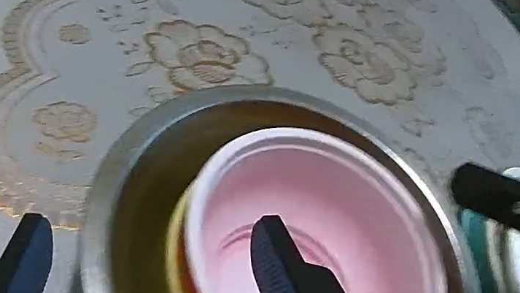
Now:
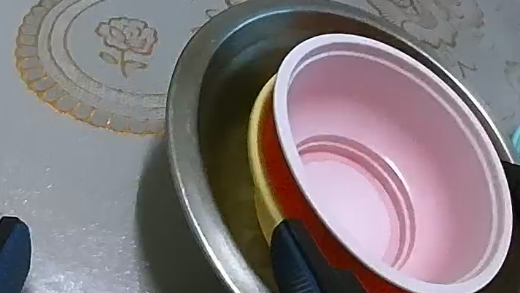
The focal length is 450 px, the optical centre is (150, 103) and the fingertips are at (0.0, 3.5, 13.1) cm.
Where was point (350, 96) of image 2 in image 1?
[280, 186]
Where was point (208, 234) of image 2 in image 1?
out of view
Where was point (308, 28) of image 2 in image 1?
[238, 119]
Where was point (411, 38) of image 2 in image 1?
[360, 106]
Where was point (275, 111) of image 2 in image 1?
[189, 226]
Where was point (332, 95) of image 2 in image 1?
[266, 184]
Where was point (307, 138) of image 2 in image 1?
[237, 228]
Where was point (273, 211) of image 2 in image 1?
out of view
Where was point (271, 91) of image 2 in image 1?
[189, 201]
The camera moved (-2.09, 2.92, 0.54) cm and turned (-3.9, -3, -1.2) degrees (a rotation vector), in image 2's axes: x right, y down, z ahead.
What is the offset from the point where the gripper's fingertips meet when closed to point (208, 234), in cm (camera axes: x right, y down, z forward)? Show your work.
In image 1: out of view, so can't triangulate
Depth by eye ≈ 11.5 cm
Right of the camera ≈ 1.6 cm
Down from the camera ≈ 3.5 cm
From the fingertips = (right, down, depth) - fingertips = (1.6, 3.5, 11.5) - (0.0, 3.5, 13.1) = (1.6, 0.0, -1.6) cm
Would closing now pinch that exact spot? yes
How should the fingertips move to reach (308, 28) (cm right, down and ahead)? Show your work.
In image 1: (238, 119)
Lens distortion: too large to triangulate
Depth by eye ≈ 19.5 cm
Right of the camera ≈ 7.2 cm
Down from the camera ≈ -3.4 cm
From the fingertips = (right, down, depth) - fingertips = (7.2, -3.4, 19.5) - (0.0, 3.5, 13.1) = (7.2, -6.9, 6.4) cm
Would closing now pinch that exact spot? no
